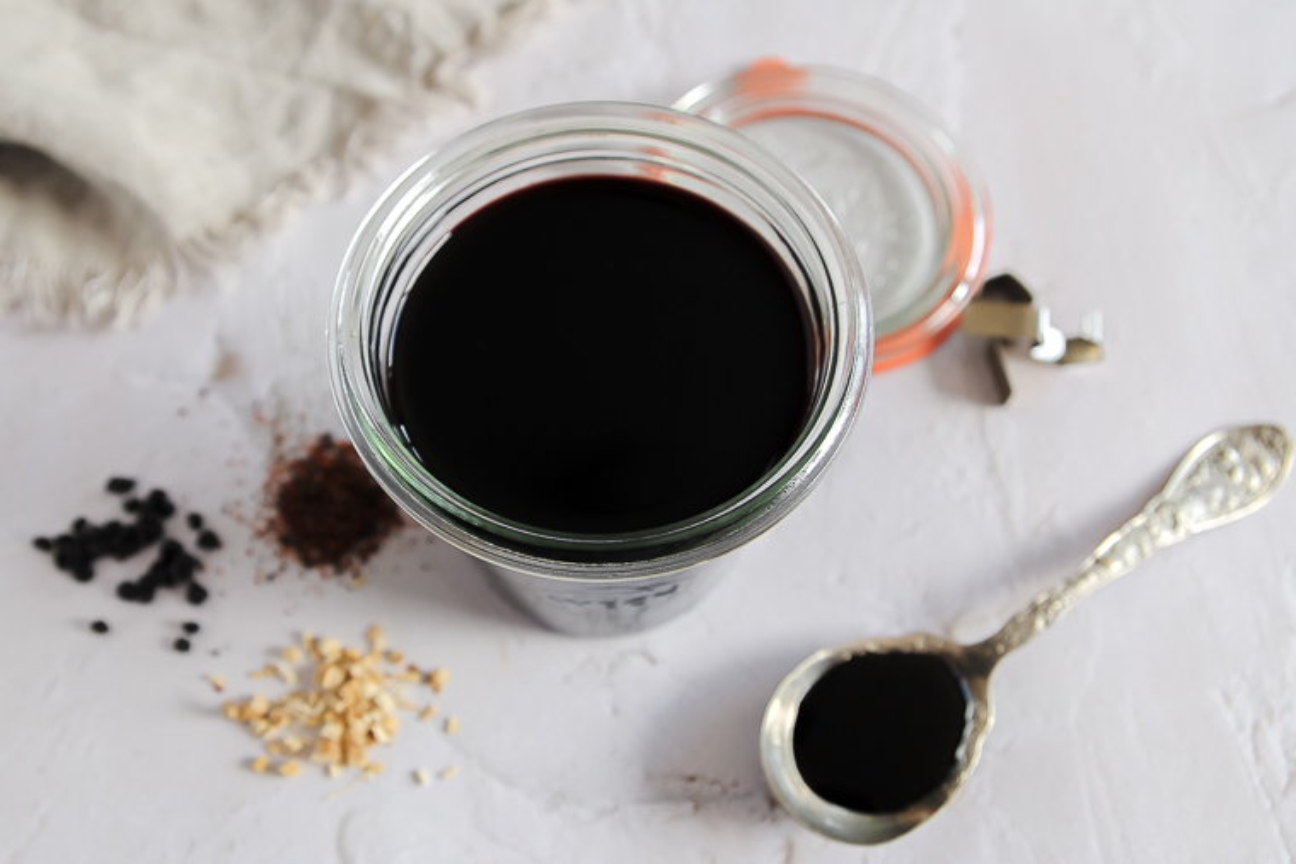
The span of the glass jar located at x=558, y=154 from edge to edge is 0.101 m.
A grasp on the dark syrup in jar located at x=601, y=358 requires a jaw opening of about 0.078 m.
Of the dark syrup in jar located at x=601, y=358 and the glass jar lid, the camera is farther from the glass jar lid.
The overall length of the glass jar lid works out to 0.081 m.
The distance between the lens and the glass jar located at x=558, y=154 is 0.286 m.
